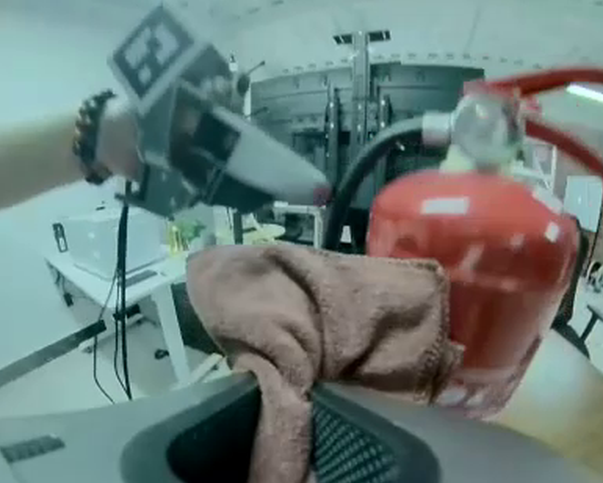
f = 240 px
Q: Now find how far the cloth at x=312, y=328 is from point x=127, y=331. Round it. Spell it out.
A: two hundred fourteen centimetres
Q: Now find how far point x=246, y=353 is from point x=412, y=72. Round it. Spell it out.
A: one hundred twenty-eight centimetres
Q: Now find how far point x=72, y=261 is from point x=365, y=198. Round it. Spell it out.
A: one hundred fifty-four centimetres
Q: Now find how far point x=138, y=115 is from point x=193, y=121. Round it. Spell it out.
A: four centimetres
